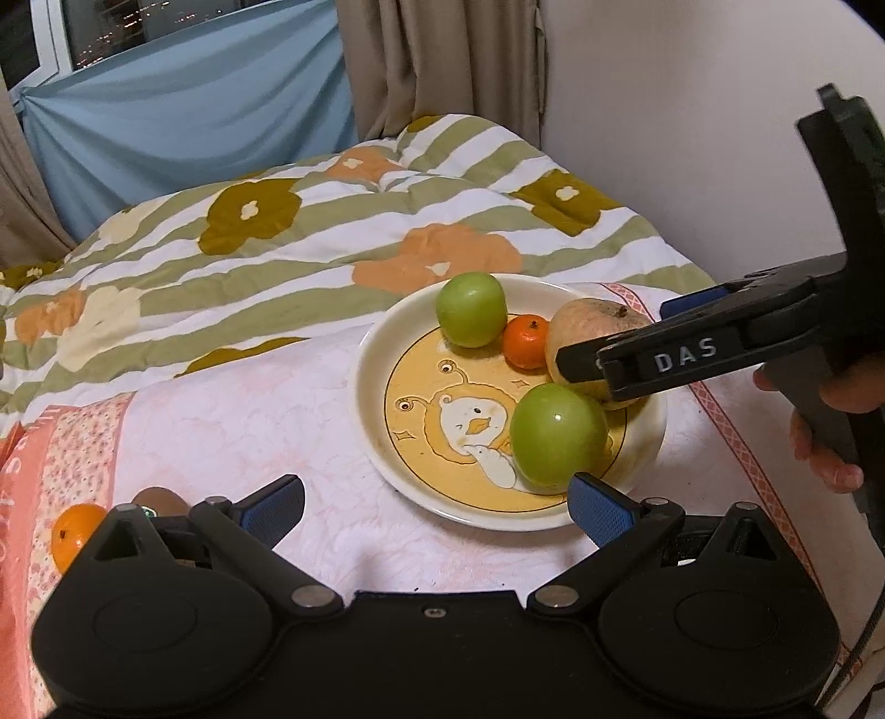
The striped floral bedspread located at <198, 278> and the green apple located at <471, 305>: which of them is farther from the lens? The striped floral bedspread lies farther out.
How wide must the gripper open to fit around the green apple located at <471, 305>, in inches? It's about 1.9 in across.
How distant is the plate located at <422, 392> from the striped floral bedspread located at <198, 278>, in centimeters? They're about 64.5 cm apart.
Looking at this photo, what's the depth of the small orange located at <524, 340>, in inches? Around 10.7 in.
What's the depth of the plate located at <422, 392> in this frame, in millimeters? Close to 279 mm.
